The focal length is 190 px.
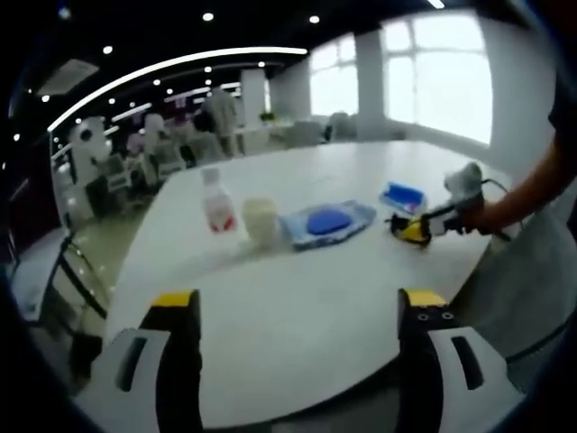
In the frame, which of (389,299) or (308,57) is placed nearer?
(389,299)

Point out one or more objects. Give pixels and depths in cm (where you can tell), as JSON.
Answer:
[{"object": "pale cup", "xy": [261, 220], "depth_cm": 34.1}, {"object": "white counter", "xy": [297, 315], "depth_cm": 24.1}, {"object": "clear bottle", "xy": [216, 202]}]

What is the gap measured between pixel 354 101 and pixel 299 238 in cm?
364.9

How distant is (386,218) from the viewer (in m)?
0.442

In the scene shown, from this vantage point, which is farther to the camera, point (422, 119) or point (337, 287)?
point (422, 119)

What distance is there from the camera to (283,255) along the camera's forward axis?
0.354 metres

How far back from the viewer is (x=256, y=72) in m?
4.621

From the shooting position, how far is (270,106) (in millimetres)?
5948

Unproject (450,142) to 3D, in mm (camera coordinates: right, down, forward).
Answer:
(1970, -892, 1718)

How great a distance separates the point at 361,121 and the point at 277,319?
1.743 m

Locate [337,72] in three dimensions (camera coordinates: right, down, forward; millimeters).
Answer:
(884, -2914, 3161)

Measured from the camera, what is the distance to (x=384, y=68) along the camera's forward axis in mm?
2143

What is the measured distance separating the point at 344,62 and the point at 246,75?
318.2cm

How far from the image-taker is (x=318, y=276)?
0.997 ft

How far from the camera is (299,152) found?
44.12 inches

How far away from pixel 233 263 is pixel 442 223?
388 mm

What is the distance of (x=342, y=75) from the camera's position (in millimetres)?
3085

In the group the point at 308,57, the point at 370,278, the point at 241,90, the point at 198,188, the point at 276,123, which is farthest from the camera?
the point at 241,90
